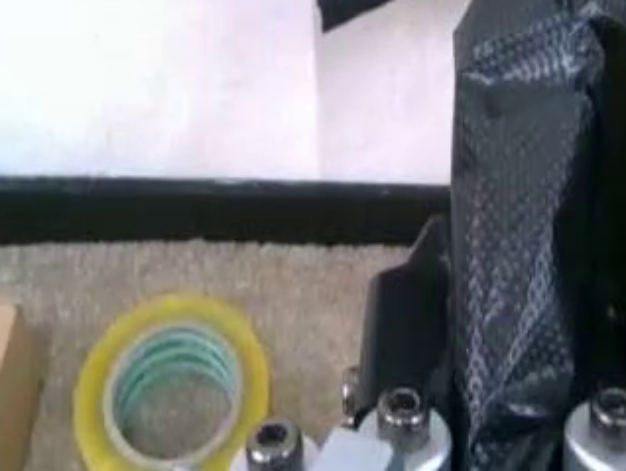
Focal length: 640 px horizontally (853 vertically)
Tell me the distance from the camera to the surface at (441, 117).
A. 0.48 m
B. 0.30 m
A

How far does the camera sit from the surface at (373, 50)?
A. 0.97 m
B. 0.45 m
B

camera to the surface at (414, 196) distance pls
A. 0.36 m
B. 0.53 m
C. 0.77 m
B

camera to the surface at (439, 81) distance pls
A. 0.21 m
B. 0.14 m
C. 0.31 m
D. 0.46 m
D

Work out which of the surface at (156, 109) and the surface at (473, 270) is closer to the camera.
A. the surface at (473, 270)
B. the surface at (156, 109)
A

